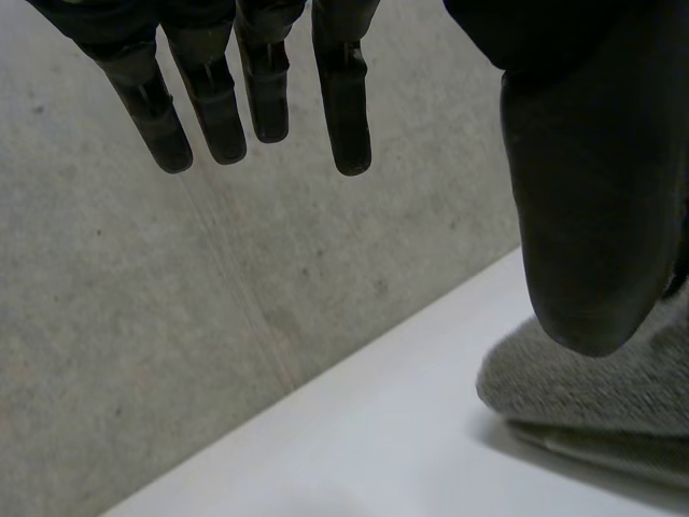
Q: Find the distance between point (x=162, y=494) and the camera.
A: 49.0 centimetres
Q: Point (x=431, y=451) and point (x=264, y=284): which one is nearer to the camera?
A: point (x=431, y=451)
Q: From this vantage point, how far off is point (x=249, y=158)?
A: 64.8 centimetres
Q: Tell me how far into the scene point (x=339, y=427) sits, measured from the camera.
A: 45.9 centimetres
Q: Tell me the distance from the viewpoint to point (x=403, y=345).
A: 62.4 centimetres
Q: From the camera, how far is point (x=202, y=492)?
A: 45.3 centimetres
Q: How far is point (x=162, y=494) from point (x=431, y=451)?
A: 33.8 centimetres
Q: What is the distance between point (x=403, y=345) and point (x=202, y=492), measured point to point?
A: 32.0 centimetres
